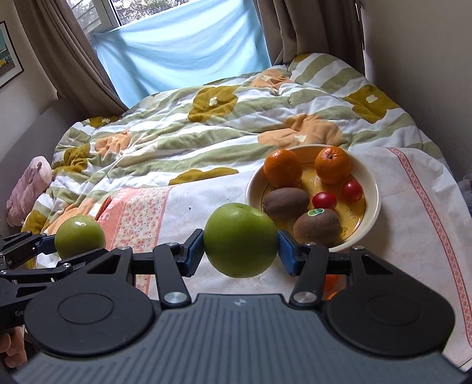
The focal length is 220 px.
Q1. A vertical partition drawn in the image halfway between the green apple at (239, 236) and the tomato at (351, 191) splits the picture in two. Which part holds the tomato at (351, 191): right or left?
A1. Right.

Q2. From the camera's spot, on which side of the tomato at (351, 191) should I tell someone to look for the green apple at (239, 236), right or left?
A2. Left.

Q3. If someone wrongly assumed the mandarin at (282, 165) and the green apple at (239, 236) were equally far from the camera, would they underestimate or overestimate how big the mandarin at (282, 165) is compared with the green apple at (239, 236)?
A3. Underestimate.

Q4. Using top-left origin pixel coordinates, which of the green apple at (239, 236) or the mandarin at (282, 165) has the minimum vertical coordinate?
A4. The mandarin.

